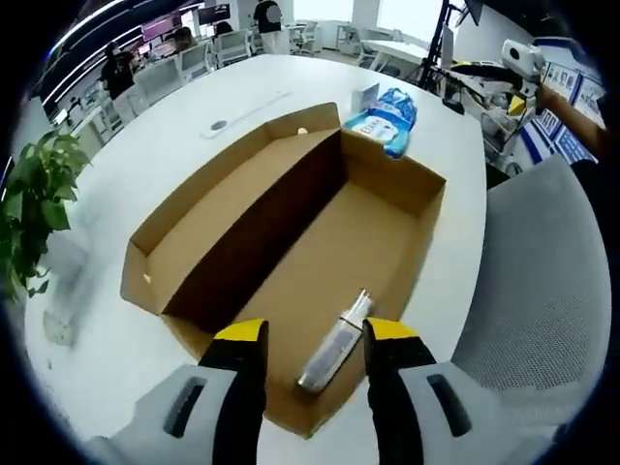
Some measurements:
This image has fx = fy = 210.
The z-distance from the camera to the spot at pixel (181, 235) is 20 cm.
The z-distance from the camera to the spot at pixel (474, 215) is 30 cm.
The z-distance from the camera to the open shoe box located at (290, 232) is 25 cm.
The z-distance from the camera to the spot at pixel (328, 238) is 26 cm.
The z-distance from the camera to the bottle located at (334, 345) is 17 cm.
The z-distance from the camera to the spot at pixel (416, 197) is 25 cm.
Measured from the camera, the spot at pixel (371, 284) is 23 cm away.
